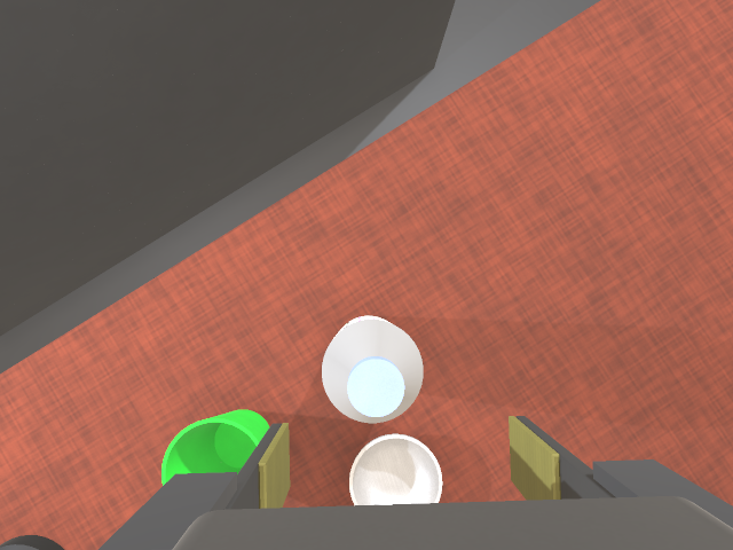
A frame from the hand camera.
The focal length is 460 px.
Kindly provide the distance between the bowl at pixel [395, 472] and the bottle at pixel [372, 374].
23.0 centimeters

Compute the depth of the cup at pixel [214, 445] in camera coordinates.
42.4 centimeters

please estimate depth for the bottle at pixel [372, 374]
23.8 centimeters

i need the depth for the bowl at pixel [395, 472]
42.4 centimeters

Which is closer to the camera if you compare point [112, 214] and point [712, 488]?
point [712, 488]

